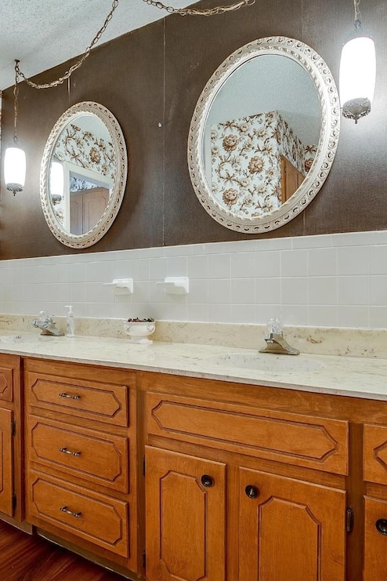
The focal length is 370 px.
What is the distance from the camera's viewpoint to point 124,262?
81.6 inches

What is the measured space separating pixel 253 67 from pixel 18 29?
1.36m

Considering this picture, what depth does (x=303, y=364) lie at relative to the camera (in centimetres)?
146

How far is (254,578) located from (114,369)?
2.58 feet

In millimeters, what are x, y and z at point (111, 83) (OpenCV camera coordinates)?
(-476, -1201, 2148)

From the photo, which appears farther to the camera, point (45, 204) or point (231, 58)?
point (45, 204)

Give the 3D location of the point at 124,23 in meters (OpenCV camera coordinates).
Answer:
(-0.37, -1.46, 2.02)

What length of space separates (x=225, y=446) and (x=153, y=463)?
0.98 ft

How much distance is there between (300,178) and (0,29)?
73.5 inches

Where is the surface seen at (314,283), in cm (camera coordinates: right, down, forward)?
(51, -3, 157)

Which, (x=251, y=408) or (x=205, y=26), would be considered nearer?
(x=251, y=408)

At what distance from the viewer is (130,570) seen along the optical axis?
1.40 metres

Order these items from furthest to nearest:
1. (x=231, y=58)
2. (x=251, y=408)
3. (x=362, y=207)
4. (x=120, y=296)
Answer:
(x=120, y=296), (x=231, y=58), (x=362, y=207), (x=251, y=408)

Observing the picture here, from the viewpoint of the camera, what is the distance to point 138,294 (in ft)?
6.63

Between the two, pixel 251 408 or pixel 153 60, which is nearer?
pixel 251 408

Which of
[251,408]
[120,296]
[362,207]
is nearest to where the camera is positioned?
[251,408]

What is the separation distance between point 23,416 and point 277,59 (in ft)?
6.46

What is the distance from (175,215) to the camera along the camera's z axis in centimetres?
192

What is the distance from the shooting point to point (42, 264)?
2.41m

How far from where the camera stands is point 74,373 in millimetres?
1492

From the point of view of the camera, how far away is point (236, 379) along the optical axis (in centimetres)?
112

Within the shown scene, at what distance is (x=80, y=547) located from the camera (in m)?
1.57

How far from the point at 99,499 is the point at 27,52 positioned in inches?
98.2
